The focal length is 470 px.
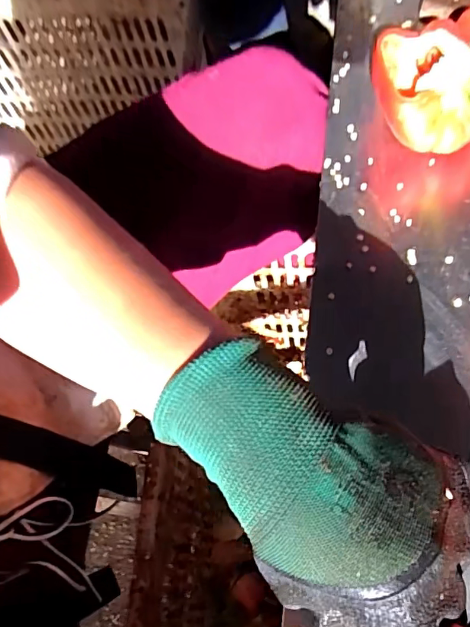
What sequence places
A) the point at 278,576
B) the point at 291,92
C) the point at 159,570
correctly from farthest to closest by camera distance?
1. the point at 291,92
2. the point at 159,570
3. the point at 278,576

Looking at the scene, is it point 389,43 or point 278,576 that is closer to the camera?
point 278,576

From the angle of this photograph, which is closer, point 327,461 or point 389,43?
point 327,461

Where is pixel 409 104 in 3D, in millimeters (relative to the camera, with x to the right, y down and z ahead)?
(134, -141, 389)

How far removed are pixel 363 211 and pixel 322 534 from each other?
30.7 centimetres

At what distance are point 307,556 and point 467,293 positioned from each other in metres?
0.273

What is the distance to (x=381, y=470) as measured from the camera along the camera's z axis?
0.171 m

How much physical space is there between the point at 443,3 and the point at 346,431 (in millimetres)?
465

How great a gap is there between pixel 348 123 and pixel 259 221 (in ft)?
0.370

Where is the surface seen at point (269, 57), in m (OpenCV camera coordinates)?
(0.037, -0.183, 0.445)

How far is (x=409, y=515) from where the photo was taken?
0.517 feet

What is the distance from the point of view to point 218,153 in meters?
0.427

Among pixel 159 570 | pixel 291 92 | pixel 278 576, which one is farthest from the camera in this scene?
pixel 291 92

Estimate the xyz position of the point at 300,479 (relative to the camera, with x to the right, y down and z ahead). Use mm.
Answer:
(25, 65, 168)

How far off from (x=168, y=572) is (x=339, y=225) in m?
0.350

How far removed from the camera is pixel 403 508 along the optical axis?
0.159 m

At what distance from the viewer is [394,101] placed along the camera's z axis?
39.6 cm

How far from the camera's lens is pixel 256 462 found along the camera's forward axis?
0.575ft

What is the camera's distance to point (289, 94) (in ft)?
1.451

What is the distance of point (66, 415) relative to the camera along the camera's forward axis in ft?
1.243

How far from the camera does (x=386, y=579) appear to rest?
5.68 inches

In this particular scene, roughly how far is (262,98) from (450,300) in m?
0.211

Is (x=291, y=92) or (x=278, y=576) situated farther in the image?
(x=291, y=92)
